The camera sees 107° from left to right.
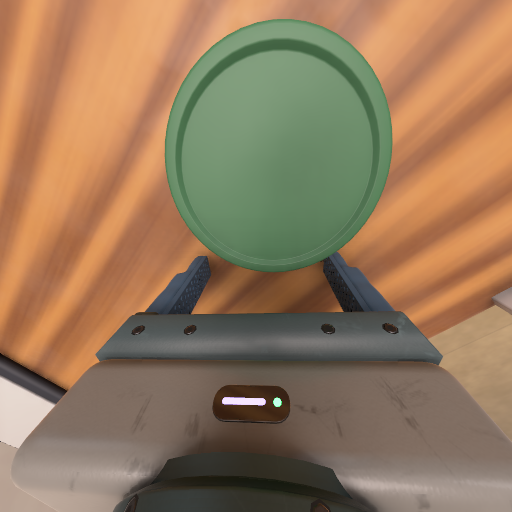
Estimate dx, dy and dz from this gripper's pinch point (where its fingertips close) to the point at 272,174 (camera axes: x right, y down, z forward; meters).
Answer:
(-0.001, -0.041, -0.082)

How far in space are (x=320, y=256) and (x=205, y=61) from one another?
0.089m

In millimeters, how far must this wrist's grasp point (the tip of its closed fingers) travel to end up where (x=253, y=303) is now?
48

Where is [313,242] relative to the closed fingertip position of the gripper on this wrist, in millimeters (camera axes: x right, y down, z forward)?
(21, -13, -70)

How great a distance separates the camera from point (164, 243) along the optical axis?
16.4cm

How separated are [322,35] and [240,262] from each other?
0.291 feet

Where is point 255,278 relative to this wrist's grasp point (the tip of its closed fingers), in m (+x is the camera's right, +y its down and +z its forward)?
(-0.008, 0.014, 0.010)

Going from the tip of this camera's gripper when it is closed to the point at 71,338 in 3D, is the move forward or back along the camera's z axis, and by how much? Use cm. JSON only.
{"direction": "forward", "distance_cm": 6.3}

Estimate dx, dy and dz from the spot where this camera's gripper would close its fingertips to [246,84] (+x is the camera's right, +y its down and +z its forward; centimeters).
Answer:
(-1.1, -6.9, -9.5)

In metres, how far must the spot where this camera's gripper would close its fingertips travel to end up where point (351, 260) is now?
0.073

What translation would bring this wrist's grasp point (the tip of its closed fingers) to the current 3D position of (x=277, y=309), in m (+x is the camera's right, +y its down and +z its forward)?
(0.014, 0.047, 0.025)

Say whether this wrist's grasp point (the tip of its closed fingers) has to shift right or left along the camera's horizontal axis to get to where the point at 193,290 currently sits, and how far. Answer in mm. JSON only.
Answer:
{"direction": "left", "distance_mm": 52}

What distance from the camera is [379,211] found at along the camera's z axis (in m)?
0.141

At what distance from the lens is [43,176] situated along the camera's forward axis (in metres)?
0.145

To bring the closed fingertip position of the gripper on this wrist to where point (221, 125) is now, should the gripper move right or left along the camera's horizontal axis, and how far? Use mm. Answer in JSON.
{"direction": "left", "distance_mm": 21}

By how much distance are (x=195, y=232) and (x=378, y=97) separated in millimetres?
90

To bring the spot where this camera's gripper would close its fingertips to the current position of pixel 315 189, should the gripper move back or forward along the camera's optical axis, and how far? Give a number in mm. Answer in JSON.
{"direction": "back", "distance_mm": 81}

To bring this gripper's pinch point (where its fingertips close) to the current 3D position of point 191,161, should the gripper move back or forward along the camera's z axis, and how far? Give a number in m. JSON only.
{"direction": "back", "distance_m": 0.083}

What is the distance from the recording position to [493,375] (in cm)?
142.3

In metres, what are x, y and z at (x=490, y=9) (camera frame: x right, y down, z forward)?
(0.118, -0.124, 0.095)
